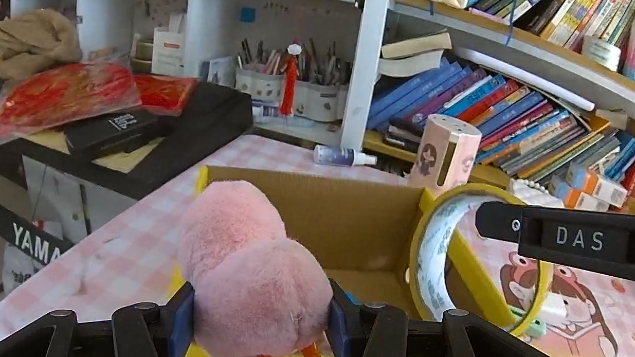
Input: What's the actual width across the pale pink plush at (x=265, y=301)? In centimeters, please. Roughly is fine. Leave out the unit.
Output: 4
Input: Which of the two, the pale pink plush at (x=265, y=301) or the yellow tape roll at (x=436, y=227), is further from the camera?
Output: yellow tape roll
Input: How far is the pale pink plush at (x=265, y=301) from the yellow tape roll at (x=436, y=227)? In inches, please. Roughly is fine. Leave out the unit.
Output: 5
